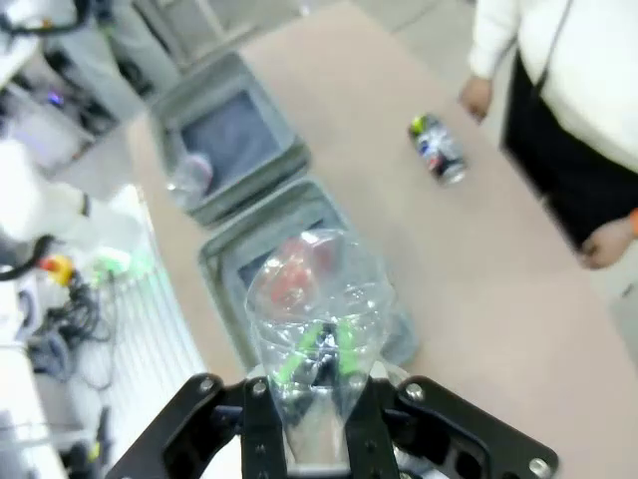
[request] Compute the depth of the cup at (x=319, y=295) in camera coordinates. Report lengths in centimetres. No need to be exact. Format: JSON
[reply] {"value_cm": 11}
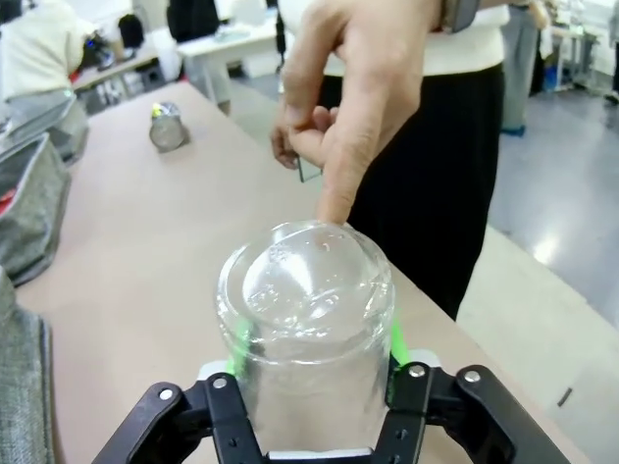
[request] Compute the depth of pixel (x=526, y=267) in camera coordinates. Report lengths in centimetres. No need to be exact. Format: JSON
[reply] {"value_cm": 132}
